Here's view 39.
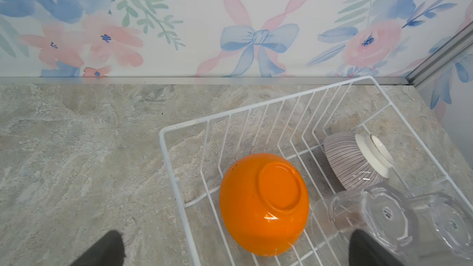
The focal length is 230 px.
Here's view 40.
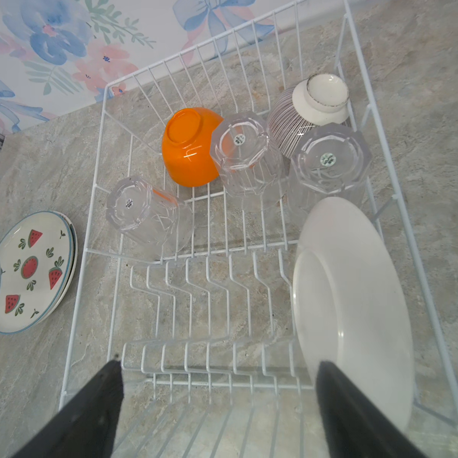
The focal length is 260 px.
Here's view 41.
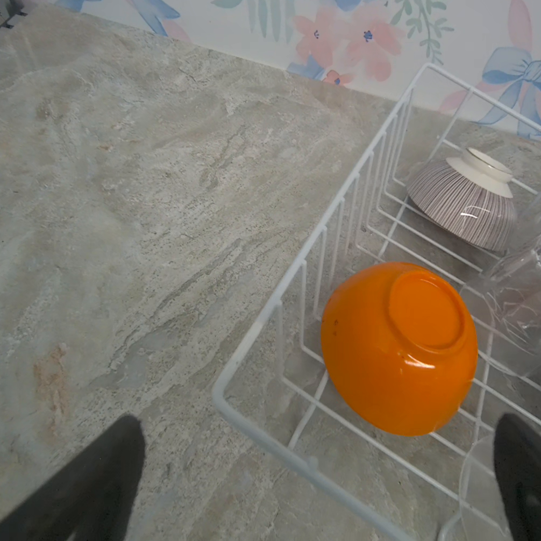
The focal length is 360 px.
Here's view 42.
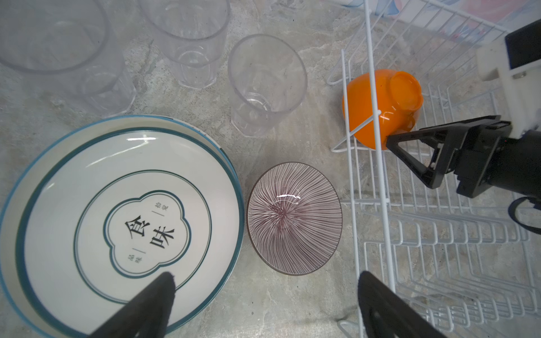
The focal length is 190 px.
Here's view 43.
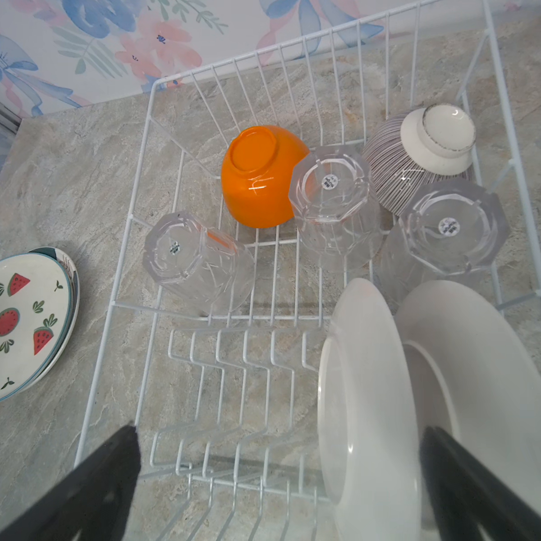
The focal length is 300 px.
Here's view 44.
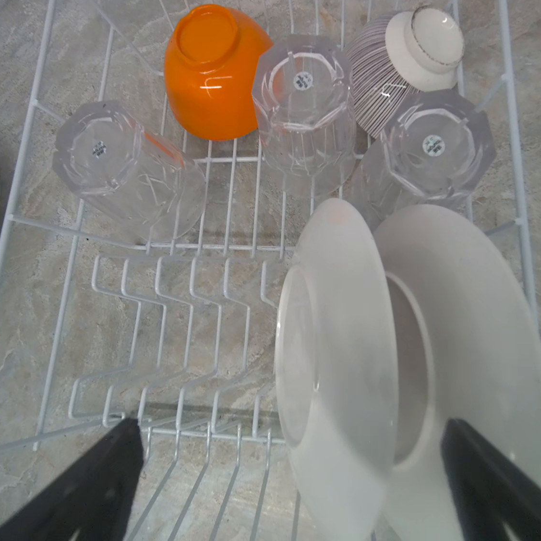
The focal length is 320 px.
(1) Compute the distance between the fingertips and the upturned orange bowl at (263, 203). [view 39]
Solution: Distance from the claw tips to the upturned orange bowl at (263, 203) is estimated at 17.5 centimeters.
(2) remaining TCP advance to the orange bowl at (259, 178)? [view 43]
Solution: Along where the gripper points, the separation between its tips and the orange bowl at (259, 178) is 26.1 centimeters.
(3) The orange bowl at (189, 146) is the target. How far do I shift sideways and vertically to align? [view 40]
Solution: Getting the TCP in line with the orange bowl at (189, 146) takes 3.6 centimeters to the left and 2.5 centimeters up.
